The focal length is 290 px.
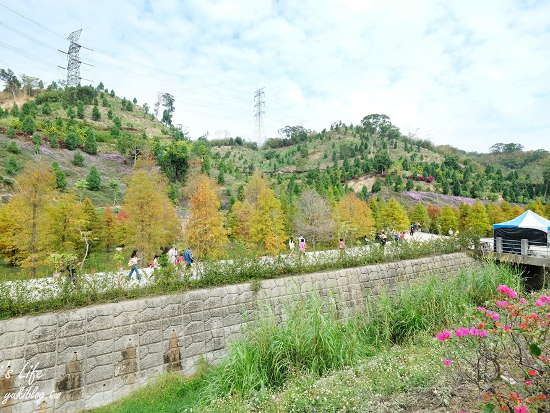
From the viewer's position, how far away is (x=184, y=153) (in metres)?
37.9

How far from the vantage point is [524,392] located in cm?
244

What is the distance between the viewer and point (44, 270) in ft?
44.8

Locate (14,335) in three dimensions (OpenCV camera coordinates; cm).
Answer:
(-442, 220, 492)

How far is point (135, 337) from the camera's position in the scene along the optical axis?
225 inches

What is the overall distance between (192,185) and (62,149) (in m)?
22.4

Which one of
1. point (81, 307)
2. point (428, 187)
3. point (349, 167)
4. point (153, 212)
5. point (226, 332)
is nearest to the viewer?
point (81, 307)

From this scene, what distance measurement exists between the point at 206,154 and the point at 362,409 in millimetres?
46393

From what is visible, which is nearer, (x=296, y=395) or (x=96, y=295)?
(x=296, y=395)

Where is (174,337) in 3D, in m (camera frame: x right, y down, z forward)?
(-2.11, 2.75, 6.07)

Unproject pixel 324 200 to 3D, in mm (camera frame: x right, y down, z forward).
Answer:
(4097, -511, 23774)

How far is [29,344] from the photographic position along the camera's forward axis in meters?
4.96

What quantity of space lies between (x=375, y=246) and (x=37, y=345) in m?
8.66

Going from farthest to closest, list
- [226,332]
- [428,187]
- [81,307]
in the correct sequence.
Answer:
[428,187] → [226,332] → [81,307]

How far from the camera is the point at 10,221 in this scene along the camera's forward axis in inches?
538

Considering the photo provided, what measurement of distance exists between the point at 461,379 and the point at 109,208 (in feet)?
82.3

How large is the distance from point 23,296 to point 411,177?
161 ft

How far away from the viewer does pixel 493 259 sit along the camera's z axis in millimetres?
8782

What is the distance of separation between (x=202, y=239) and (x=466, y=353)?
1372 centimetres

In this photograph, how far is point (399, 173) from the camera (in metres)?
46.9

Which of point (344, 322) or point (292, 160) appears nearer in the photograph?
point (344, 322)

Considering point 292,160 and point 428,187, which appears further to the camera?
point 292,160

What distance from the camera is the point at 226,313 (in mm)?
6659
